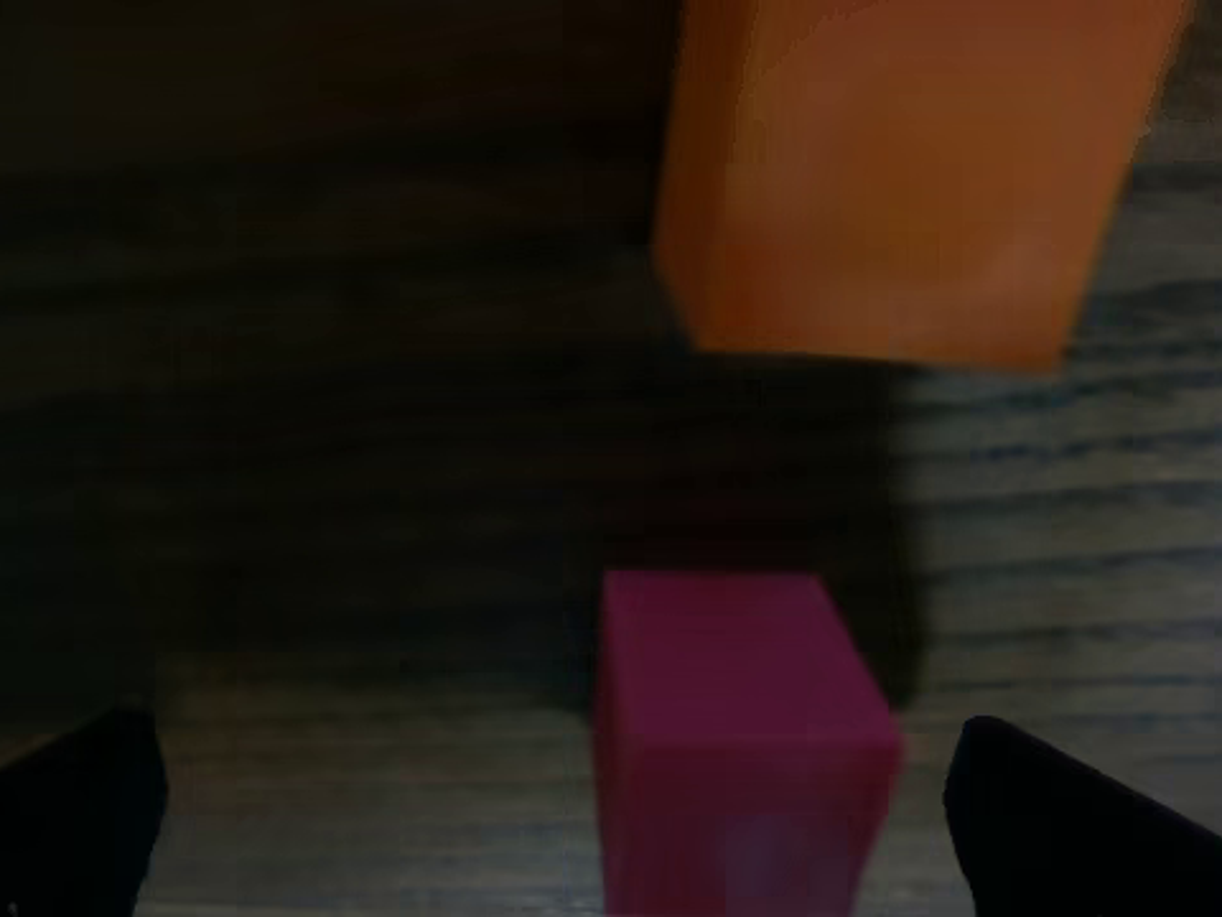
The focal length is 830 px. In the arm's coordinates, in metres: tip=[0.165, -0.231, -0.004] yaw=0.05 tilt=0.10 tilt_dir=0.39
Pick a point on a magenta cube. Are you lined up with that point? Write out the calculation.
Magenta cube: pixel (739, 739)
Where the gripper would land: (544, 703)
Error right in the picture ≈ 0.016 m
Error up in the picture ≈ 0.020 m (measured in the arm's xy plane; from this camera angle, the point appears below the landing spot)
Picture right, in the arm's axes = (cos(yaw), sin(yaw)) = (cos(0.05), sin(0.05)) = (0.999, 0.050)
Picture up, in the arm's axes = (-sin(yaw), cos(yaw)) = (-0.050, 0.999)
Move = error right × picture right + error up × picture up = 0.016 × (0.999, 0.050) + 0.020 × (-0.050, 0.999) = (0.015, 0.021) m
New position = tip + move = (0.165, -0.231) + (0.015, 0.021) = (0.180, -0.210) m
Distance to move = √(0.015² + 0.021²) = 0.026 m
Lined up (within 0.02 m)? 0.026 ≥ 0.02, so no
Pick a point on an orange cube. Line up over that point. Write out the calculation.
Orange cube: pixel (907, 166)
Where the gripper would land: (544, 703)
Error right in the picture ≈ 0.022 m
Error up in the picture ≈ 0.068 m
Picture right, in the arm's axes = (cos(yaw), sin(yaw)) = (cos(0.05), sin(0.05)) = (0.999, 0.050)
Picture up, in the arm's axes = (-sin(yaw), cos(yaw)) = (-0.050, 0.999)
Move = error right × picture right + error up × picture up = 0.022 × (0.999, 0.050) + 0.068 × (-0.050, 0.999) = (0.019, 0.069) m
New position = tip + move = (0.165, -0.231) + (0.019, 0.069) = (0.184, -0.162) m
Distance to move = √(0.019² + 0.069²) = 0.072 m
Lined up before moving (within 0.02 m)? 0.072 ≥ 0.02, so no
